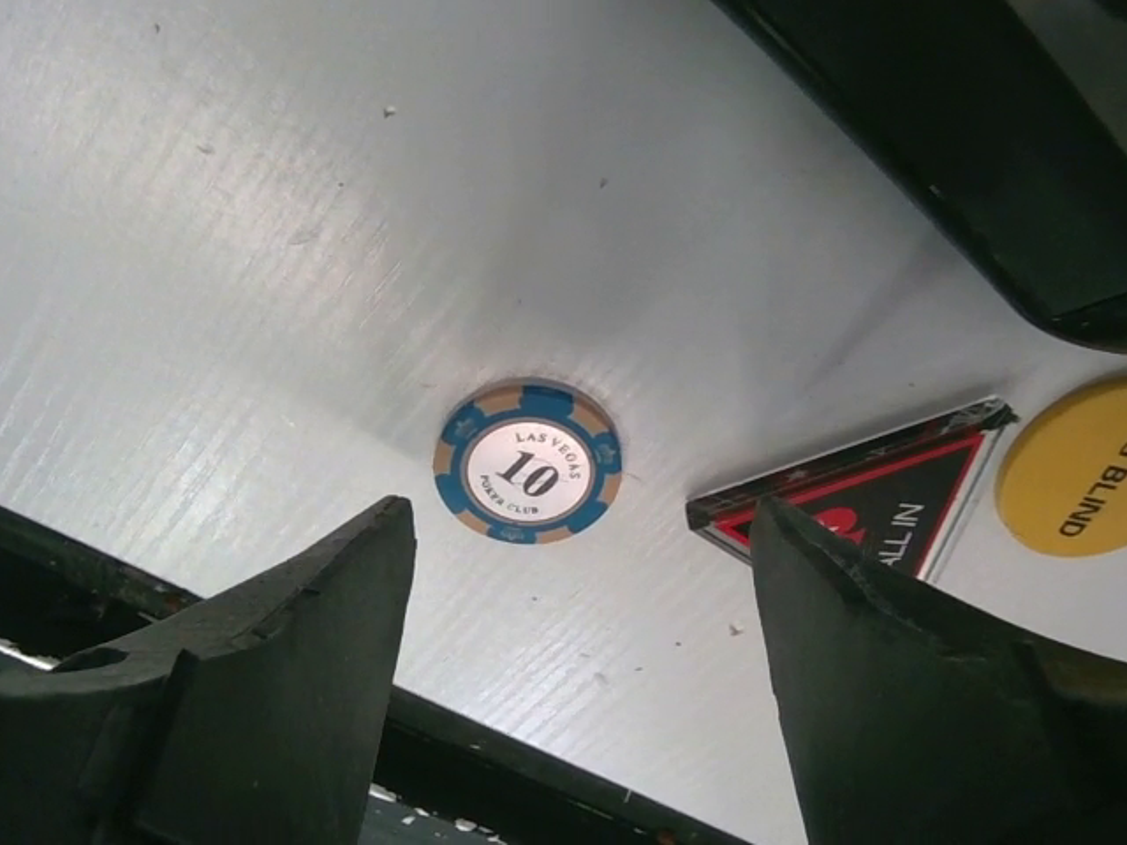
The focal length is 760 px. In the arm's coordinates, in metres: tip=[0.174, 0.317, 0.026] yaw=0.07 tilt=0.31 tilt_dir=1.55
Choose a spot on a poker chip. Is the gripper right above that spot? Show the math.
Poker chip: at (530, 444)
Spot straight below the gripper: (581, 461)
Gap right in the image ≈ -0.011 m
Gap up in the image ≈ 0.004 m
Image right, in the arm's axes = (cos(yaw), sin(yaw)) = (cos(0.07), sin(0.07)) = (0.998, 0.070)
Image up, in the arm's axes = (-sin(yaw), cos(yaw)) = (-0.070, 0.998)
Move = gap right × image right + gap up × image up = -0.011 × (0.998, 0.070) + 0.004 × (-0.070, 0.998) = (-0.011, 0.003) m
Goal = tip + move = (0.174, 0.317) + (-0.011, 0.003) = (0.163, 0.320) m
Distance to move = √((-0.011)² + 0.003²) = 0.011 m
Lined up (within 0.02 m)? 0.011 < 0.02, so yes
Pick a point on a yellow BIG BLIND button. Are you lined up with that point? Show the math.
Yellow BIG BLIND button: at (1110, 462)
Spot straight below the gripper: (581, 461)
Gap right in the image ≈ 0.116 m
Gap up in the image ≈ -0.001 m
Image right, in the arm's axes = (cos(yaw), sin(yaw)) = (cos(0.07), sin(0.07)) = (0.998, 0.070)
Image up, in the arm's axes = (-sin(yaw), cos(yaw)) = (-0.070, 0.998)
Move = gap right × image right + gap up × image up = 0.116 × (0.998, 0.070) + (-0.001) × (-0.070, 0.998) = (0.116, 0.007) m
Goal = tip + move = (0.174, 0.317) + (0.116, 0.007) = (0.290, 0.324) m
Distance to move = √(0.116² + 0.007²) = 0.116 m
Lined up (within 0.02 m)? 0.116 ≥ 0.02, so no
